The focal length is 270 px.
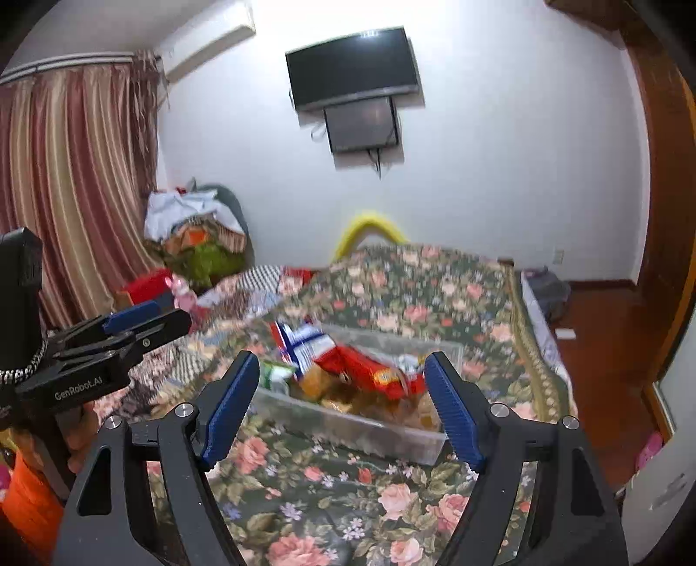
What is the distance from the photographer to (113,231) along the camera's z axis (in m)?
1.32

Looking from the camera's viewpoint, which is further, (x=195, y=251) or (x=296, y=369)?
(x=195, y=251)

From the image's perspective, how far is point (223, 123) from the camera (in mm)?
1509

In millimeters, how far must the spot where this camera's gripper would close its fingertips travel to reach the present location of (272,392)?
209

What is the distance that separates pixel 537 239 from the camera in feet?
4.36

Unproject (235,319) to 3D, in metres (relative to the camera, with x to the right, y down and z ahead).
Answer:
(-0.424, 0.123, 1.034)

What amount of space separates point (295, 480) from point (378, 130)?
4.888ft

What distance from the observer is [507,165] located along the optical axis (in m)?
1.19

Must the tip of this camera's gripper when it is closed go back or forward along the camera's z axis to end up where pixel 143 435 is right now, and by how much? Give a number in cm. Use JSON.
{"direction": "back", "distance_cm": 6.7}

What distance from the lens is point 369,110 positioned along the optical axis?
121.1 centimetres

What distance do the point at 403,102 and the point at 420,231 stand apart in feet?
2.56

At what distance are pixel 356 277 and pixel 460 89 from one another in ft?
4.18

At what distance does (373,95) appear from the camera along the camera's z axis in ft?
3.83

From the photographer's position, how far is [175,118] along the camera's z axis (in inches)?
60.98

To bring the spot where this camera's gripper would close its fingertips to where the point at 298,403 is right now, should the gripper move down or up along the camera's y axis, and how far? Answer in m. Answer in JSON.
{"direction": "down", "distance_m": 0.092}

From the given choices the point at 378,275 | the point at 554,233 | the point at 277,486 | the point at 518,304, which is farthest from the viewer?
the point at 554,233

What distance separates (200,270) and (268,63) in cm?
142.8

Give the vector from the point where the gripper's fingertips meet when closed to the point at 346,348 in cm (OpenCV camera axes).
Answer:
(0.6, 2.6, 15.2)

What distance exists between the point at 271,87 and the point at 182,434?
1862 mm

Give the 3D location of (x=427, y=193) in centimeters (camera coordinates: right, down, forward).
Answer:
(50.4, -54.8, 142.2)

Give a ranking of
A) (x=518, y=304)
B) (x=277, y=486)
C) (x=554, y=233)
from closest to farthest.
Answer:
(x=277, y=486)
(x=518, y=304)
(x=554, y=233)

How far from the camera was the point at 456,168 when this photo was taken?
1301 mm

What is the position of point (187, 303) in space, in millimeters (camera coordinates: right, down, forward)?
(-694, 65, 1089)

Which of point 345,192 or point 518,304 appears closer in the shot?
point 518,304

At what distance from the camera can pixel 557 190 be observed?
1140 mm

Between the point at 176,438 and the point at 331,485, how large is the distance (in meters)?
0.27

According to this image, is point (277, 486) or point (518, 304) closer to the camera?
point (277, 486)
